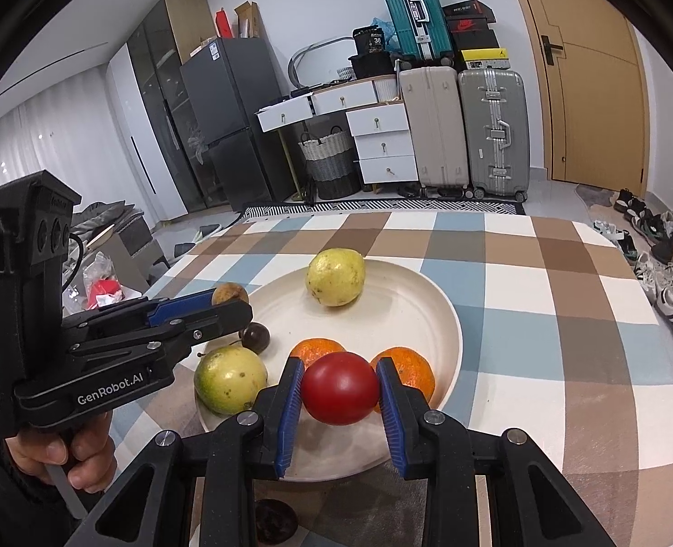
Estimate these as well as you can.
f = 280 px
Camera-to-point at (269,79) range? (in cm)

187.6cm

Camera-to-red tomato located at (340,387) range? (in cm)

10.2cm

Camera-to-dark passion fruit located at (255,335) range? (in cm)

23.5cm

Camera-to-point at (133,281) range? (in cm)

119.1cm

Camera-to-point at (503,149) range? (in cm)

125.7cm

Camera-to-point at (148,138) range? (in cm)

244.4cm

